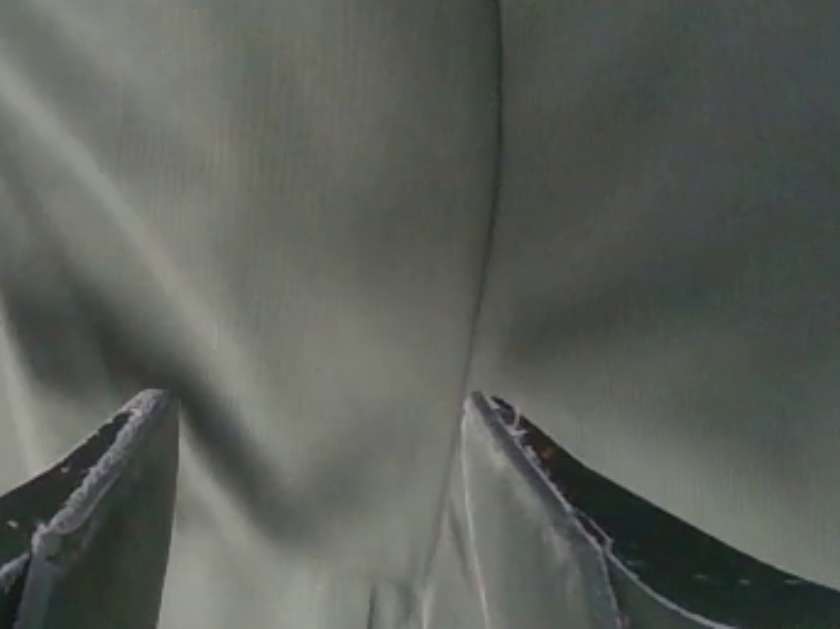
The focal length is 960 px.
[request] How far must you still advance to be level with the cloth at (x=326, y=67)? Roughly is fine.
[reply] around 5 centimetres
